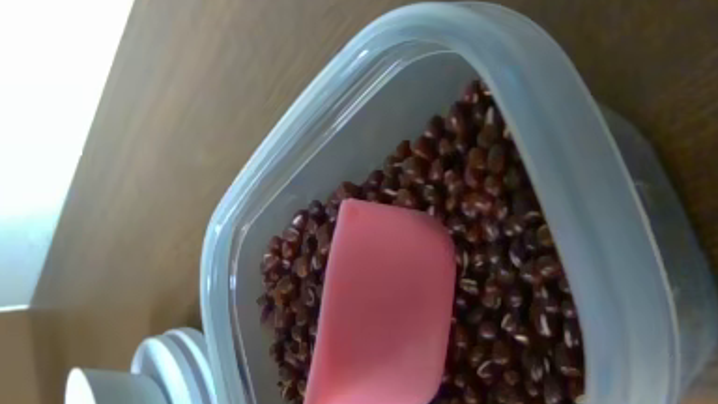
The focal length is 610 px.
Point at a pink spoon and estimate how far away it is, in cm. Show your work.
Location: (389, 268)
Opposite edges: (319, 317), (445, 339)
Size in pixels = sqrt((445 - 319)**2 + (339 - 317)**2) = 128 px
Physical size ~ 2.4 cm
Depth = focal length * physical size / size in pixels = 610 * 2.4 / 128 = 11.4 cm
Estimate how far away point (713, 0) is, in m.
0.146
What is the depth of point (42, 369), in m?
1.066
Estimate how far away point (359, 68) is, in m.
0.147
